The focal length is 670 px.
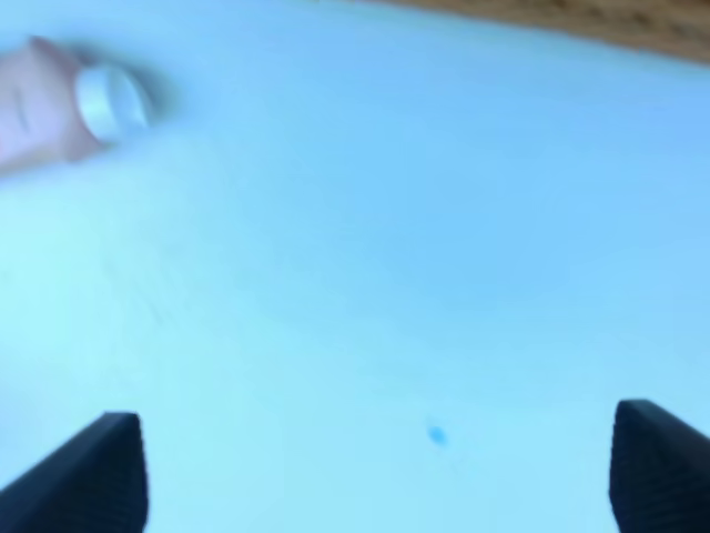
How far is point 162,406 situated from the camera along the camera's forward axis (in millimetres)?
298

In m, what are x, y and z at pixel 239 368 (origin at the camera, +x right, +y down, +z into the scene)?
(-0.050, 0.042, 0.296)

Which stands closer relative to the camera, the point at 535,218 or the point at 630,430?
the point at 630,430

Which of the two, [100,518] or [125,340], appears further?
[125,340]

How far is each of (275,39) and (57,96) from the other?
0.296 ft

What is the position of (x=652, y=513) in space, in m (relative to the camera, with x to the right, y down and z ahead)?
(0.047, 0.037, 0.105)

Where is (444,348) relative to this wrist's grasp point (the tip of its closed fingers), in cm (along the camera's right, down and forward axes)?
(3.5, 0.3, 17.2)

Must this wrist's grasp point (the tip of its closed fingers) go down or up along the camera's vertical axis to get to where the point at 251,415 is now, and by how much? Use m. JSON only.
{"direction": "down", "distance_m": 0.033}

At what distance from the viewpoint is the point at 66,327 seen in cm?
29.7

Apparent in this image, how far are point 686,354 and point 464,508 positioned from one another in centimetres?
11.6

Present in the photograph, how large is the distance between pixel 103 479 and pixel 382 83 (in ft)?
0.72

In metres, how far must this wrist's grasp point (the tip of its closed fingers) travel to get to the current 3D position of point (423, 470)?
0.19

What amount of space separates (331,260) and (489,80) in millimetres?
101

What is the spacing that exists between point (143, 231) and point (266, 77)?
8.5 centimetres

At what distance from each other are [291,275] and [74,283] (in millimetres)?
95

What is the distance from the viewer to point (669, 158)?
28.3 cm

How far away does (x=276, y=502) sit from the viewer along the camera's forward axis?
0.30 meters

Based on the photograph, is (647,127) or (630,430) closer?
(630,430)

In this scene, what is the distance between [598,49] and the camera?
0.921ft

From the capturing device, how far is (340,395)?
29.5 centimetres

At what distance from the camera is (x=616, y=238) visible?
286mm

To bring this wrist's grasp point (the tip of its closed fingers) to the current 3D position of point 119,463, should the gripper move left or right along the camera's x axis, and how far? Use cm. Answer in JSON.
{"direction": "left", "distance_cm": 4.2}

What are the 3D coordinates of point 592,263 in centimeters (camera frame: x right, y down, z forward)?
(10.3, -0.4, 28.7)

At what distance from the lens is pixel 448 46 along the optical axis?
0.926 ft

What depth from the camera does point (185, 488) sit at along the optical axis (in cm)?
30.1
